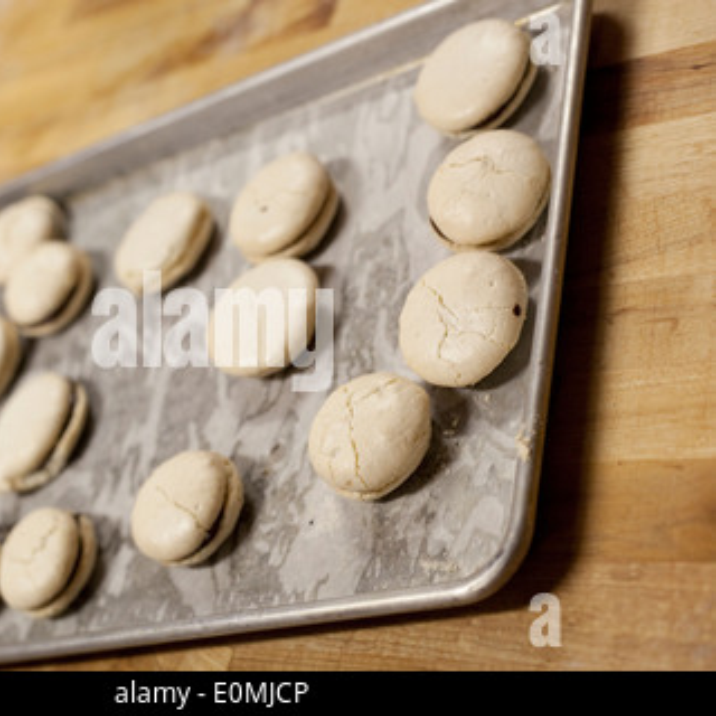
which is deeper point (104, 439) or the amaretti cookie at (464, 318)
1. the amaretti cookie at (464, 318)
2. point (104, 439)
2. point (104, 439)
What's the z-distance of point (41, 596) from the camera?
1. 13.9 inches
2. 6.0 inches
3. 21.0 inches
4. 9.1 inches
3. 21.0 inches
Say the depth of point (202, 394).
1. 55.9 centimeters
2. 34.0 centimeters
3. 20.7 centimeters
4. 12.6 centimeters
1. 55.9 centimeters
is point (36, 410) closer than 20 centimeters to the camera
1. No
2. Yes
1. No
